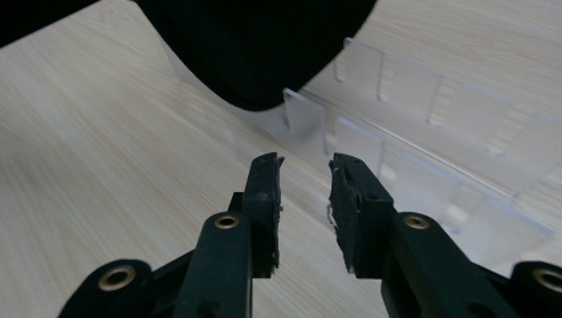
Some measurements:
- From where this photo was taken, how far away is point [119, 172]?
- 23.4 centimeters.
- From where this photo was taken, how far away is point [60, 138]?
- 26.3 centimeters.
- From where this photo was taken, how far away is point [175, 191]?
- 21.9 centimeters.
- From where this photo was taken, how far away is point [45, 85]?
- 31.1 centimeters.
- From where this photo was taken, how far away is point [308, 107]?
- 17.1 centimeters.
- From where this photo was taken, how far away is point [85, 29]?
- 37.1 centimeters.
